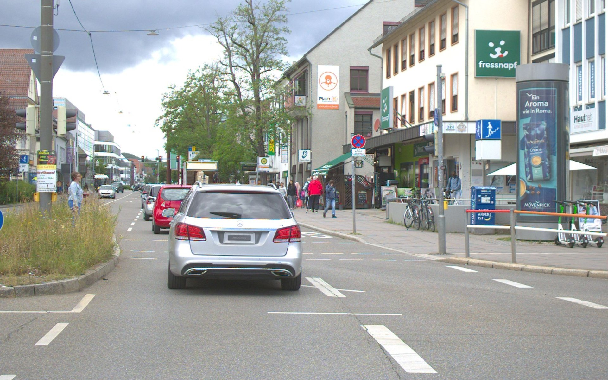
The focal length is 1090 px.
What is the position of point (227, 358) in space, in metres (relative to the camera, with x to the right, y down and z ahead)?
(-0.61, 1.40, 8.89)

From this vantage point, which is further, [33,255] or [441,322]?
[33,255]

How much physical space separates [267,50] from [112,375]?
68.5 m

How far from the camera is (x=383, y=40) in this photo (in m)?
75.6

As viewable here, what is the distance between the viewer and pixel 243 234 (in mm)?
13729

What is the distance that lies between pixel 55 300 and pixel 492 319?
16.7 feet

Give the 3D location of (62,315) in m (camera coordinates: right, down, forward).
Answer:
(-2.52, 1.35, 11.43)

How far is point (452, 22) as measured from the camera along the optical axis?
2004 inches

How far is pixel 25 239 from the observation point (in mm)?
16777

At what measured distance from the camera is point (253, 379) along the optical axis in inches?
311

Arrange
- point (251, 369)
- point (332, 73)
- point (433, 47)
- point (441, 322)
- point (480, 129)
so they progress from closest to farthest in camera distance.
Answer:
point (251, 369), point (441, 322), point (480, 129), point (433, 47), point (332, 73)

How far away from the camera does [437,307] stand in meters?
12.8

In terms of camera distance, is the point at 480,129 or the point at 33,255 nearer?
the point at 33,255

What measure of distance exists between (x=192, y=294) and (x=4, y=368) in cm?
574

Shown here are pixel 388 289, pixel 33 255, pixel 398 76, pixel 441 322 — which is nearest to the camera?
pixel 441 322

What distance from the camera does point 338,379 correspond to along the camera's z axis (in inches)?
312

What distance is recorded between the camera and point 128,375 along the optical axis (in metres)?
8.06

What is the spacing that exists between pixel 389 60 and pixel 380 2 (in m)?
4.09

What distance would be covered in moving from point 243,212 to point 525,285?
193 inches

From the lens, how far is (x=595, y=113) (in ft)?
132

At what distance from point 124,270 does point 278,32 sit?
57663mm

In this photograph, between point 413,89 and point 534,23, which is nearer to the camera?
point 534,23

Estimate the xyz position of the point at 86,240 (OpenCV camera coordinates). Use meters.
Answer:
(-3.29, 0.82, 16.59)
